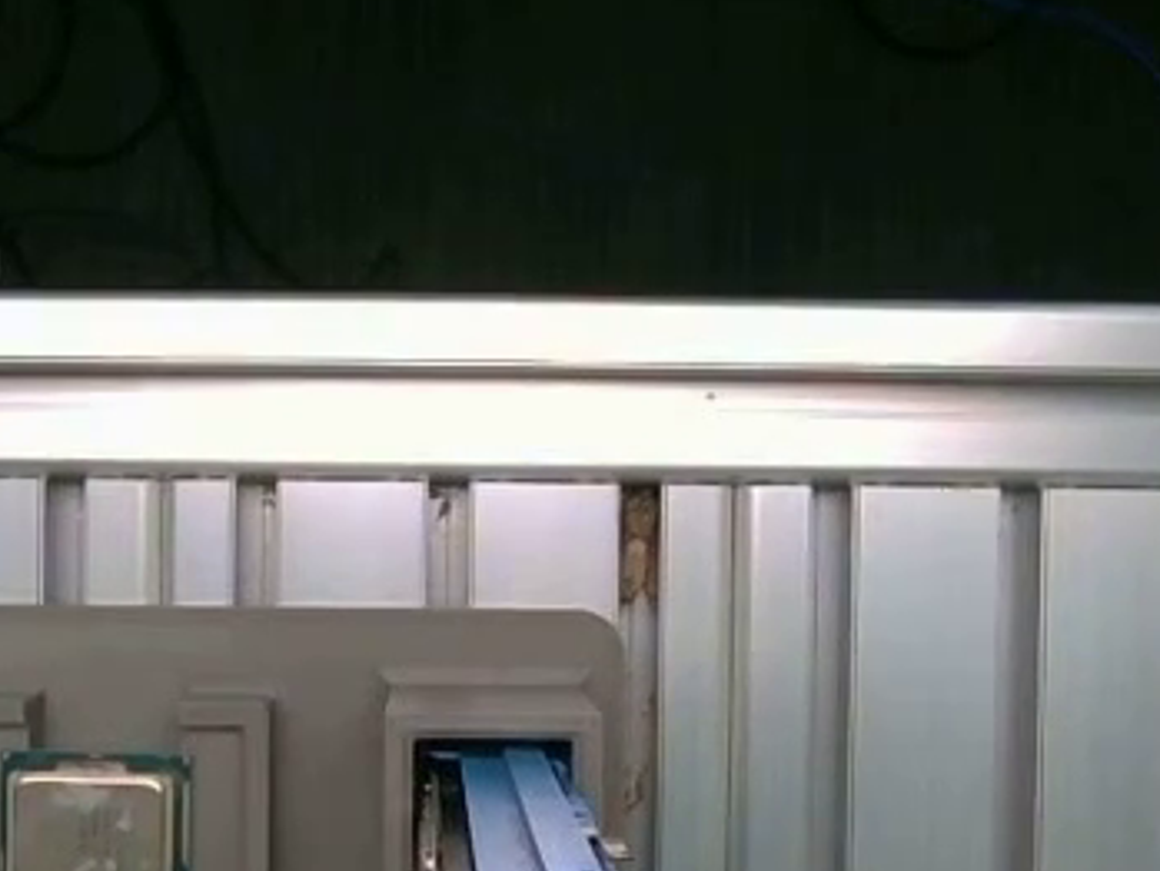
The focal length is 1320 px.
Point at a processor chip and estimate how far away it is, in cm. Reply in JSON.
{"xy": [98, 822], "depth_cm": 25.3}
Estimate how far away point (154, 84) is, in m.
1.098
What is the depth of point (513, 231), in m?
1.099
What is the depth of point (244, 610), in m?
0.266
